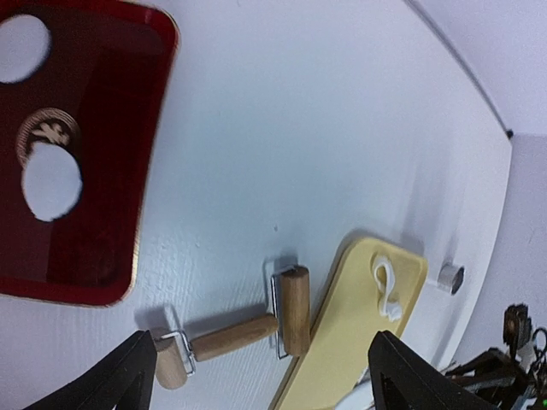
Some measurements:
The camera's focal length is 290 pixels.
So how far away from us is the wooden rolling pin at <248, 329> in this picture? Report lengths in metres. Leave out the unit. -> 0.263
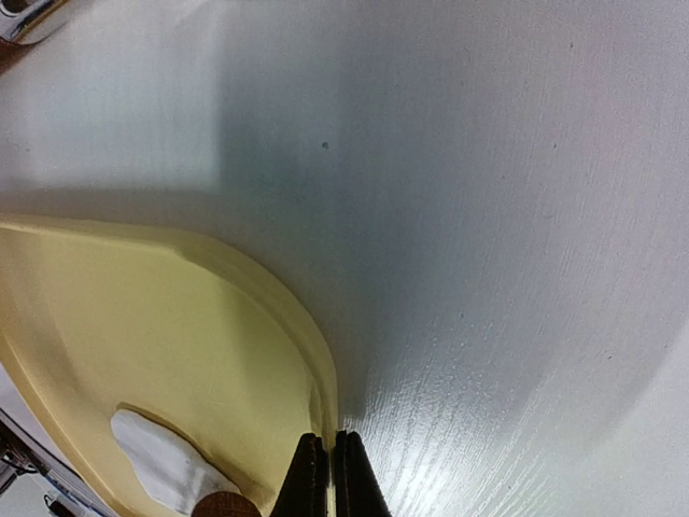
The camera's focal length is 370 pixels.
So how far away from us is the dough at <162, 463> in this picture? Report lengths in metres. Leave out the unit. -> 0.142
